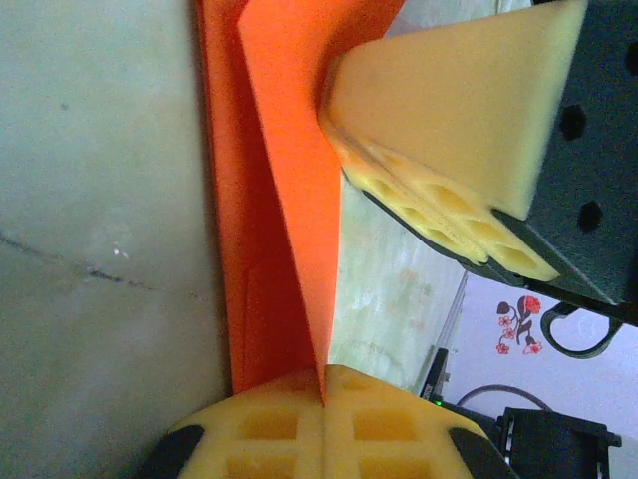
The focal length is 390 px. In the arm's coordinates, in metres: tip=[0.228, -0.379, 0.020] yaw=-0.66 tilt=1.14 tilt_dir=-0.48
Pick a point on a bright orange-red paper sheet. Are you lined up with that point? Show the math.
Bright orange-red paper sheet: pixel (269, 49)
Where the gripper would land if it went straight down: (323, 361)
Error right in the image ≈ -0.012 m
Error up in the image ≈ 0.068 m
Image right, in the arm's axes = (cos(yaw), sin(yaw)) = (cos(-0.66), sin(-0.66)) = (0.790, -0.613)
Image up, in the arm's axes = (-sin(yaw), cos(yaw)) = (0.613, 0.790)
Move = error right × image right + error up × image up = -0.012 × (0.790, -0.613) + 0.068 × (0.613, 0.790) = (0.032, 0.061) m
Goal = tip + move = (0.228, -0.379) + (0.032, 0.061) = (0.260, -0.318) m
Length of the move = √(0.032² + 0.061²) = 0.069 m
Lined up (within 0.02 m)? 0.069 ≥ 0.02, so no
